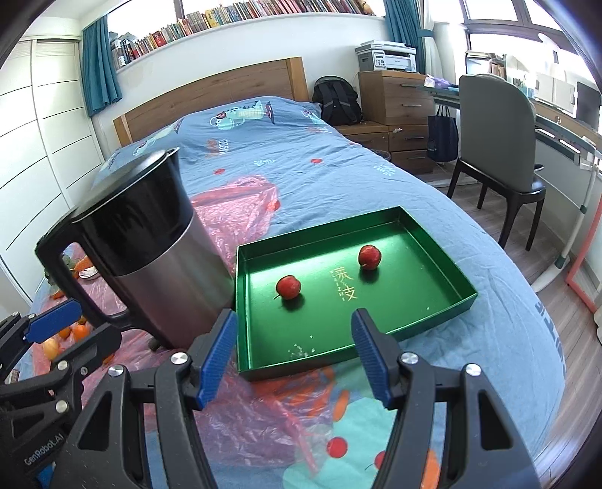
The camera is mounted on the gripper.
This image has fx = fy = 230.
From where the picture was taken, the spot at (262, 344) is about 26.8 centimeters away.
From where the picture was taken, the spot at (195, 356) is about 7.8 centimeters away.
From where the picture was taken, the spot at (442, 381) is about 6.3 centimeters away.
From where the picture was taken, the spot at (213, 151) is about 102.5 centimeters away.
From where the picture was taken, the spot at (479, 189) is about 133.1 centimeters away.
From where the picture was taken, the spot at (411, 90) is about 118.2 centimeters away.
